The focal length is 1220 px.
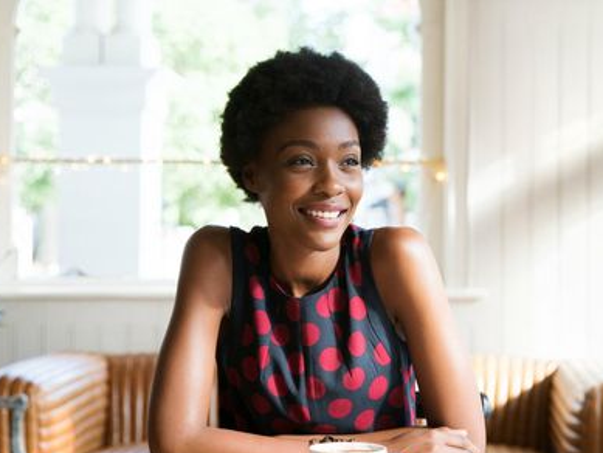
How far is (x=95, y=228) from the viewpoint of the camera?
17.9 feet

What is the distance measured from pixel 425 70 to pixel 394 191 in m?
0.87

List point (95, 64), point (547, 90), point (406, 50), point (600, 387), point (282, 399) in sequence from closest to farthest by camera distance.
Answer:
1. point (282, 399)
2. point (600, 387)
3. point (547, 90)
4. point (95, 64)
5. point (406, 50)

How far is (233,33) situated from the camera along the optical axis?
8062mm

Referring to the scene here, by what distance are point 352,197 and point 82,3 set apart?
3.55 meters

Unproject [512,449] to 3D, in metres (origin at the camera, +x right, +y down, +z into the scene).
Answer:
(0.68, 0.72, 3.93)

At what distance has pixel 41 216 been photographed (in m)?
8.93

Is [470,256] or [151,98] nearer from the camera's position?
[470,256]

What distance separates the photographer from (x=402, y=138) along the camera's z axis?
7.03m

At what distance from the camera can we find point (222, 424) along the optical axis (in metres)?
2.05

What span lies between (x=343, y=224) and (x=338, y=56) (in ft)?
0.98

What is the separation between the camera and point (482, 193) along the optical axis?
171 inches

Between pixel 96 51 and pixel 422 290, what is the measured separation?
348cm

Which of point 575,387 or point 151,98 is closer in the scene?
point 575,387

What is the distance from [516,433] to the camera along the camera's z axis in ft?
13.2

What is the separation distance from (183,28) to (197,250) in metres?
6.36

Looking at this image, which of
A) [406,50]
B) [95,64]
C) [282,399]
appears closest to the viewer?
[282,399]

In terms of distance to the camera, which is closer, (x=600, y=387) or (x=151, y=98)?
(x=600, y=387)

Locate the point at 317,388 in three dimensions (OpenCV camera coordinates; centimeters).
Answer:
(3, 26, 196)

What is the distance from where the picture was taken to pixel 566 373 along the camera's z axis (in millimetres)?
3848

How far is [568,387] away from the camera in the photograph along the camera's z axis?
12.0 feet

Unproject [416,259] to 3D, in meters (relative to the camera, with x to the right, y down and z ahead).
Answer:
(0.19, 0.06, 2.03)

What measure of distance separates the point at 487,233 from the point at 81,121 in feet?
6.38
